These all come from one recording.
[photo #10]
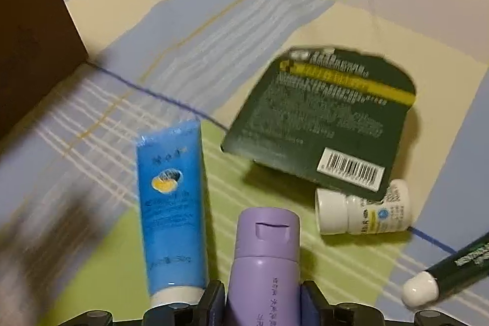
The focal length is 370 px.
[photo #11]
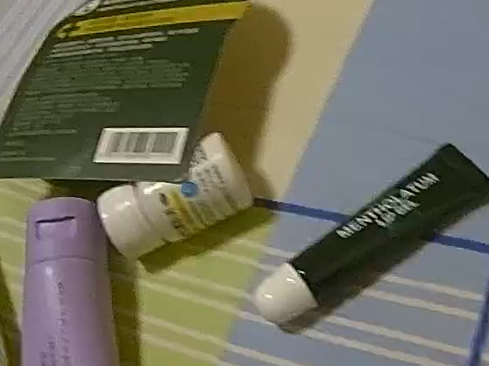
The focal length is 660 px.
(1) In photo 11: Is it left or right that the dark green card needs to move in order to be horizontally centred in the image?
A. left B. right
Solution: B
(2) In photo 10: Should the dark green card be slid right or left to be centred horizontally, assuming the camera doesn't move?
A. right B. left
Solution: B
